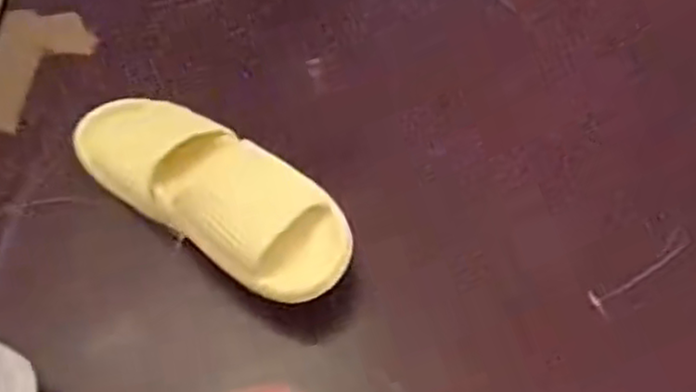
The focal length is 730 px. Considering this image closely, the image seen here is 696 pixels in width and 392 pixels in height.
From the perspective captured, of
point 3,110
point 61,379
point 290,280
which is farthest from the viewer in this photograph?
point 3,110

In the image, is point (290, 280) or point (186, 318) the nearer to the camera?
point (290, 280)

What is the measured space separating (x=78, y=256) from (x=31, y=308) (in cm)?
6.1

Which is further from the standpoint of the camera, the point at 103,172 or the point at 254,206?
the point at 103,172

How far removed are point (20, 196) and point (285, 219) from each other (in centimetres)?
27.0

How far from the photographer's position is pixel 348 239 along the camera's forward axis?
620 millimetres

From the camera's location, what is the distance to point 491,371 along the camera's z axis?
0.62 m

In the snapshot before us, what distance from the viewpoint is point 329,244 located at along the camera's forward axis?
608mm

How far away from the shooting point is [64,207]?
683 millimetres

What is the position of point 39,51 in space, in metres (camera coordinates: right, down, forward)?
(-0.342, -0.160, 0.806)

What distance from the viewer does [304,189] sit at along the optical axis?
0.63 meters

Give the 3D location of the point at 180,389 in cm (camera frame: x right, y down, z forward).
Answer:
(-15.6, 18.0, 67.6)

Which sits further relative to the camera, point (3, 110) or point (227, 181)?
point (3, 110)

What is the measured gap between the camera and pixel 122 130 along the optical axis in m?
0.68

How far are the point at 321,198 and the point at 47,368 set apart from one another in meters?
0.29

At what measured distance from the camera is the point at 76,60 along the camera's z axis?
0.79 m

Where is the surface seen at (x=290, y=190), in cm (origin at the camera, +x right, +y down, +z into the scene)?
(-5.0, -0.4, 62.3)

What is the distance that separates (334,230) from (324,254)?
0.97 inches

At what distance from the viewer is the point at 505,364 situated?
0.63 m

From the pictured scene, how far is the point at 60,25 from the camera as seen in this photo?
824 millimetres

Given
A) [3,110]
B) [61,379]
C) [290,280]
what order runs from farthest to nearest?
[3,110], [61,379], [290,280]

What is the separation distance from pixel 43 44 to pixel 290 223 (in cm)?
40.5

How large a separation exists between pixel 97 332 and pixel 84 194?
0.427 ft
